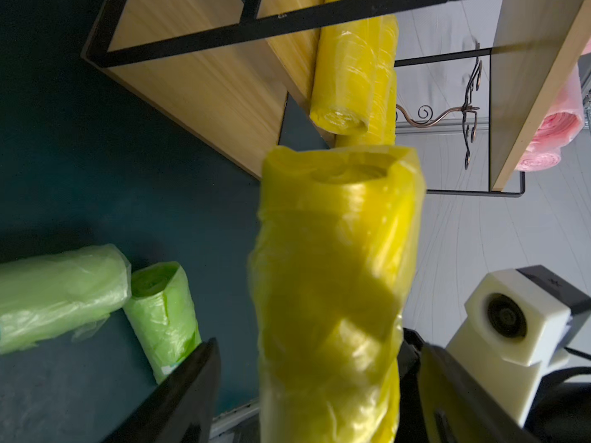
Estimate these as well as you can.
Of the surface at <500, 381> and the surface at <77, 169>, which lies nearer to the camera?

the surface at <500, 381>

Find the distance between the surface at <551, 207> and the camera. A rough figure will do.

approx. 0.66 metres

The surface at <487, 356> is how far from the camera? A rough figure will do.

approx. 0.13 metres

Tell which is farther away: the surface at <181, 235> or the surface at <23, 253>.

the surface at <181, 235>

